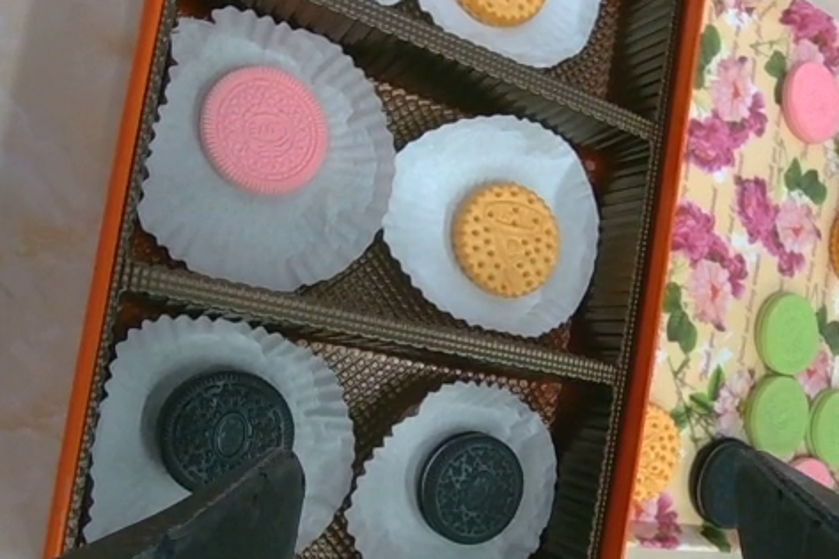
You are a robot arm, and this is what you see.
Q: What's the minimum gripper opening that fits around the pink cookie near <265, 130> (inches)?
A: 1.7 in.
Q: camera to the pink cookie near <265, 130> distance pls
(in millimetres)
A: 275 mm.
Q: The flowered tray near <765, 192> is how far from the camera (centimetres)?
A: 41.5 cm.
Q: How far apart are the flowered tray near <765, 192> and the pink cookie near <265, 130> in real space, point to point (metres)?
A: 0.266 m.
